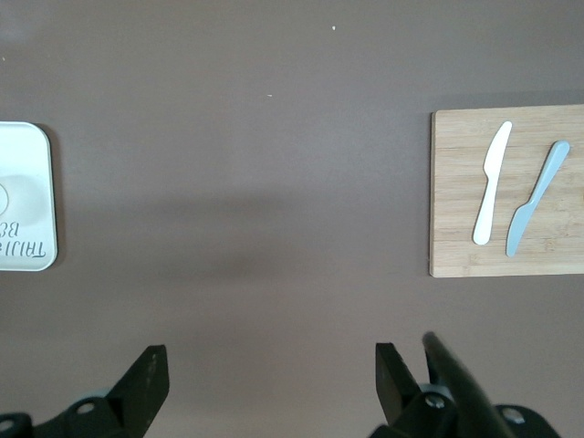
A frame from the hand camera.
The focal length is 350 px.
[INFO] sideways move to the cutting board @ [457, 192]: 24.8 centimetres right
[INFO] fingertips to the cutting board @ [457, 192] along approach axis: 34.7 centimetres
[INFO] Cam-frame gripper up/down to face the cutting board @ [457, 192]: up
